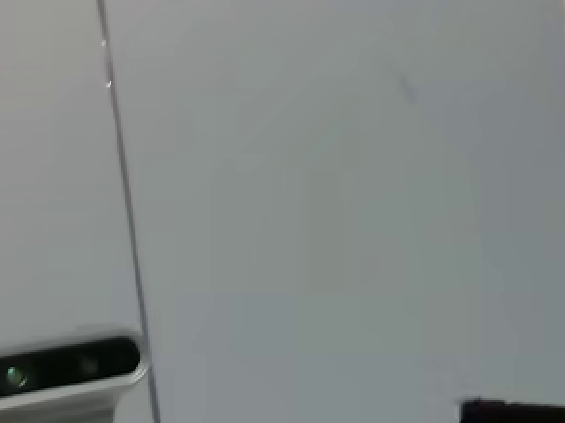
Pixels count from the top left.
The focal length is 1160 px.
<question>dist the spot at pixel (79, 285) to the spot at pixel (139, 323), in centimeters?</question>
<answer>I'd say 5.2 centimetres.</answer>
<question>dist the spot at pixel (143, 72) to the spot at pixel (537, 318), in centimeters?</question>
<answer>I'd say 37.4 centimetres.</answer>
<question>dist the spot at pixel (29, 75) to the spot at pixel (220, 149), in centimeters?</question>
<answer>I'd say 14.7 centimetres.</answer>
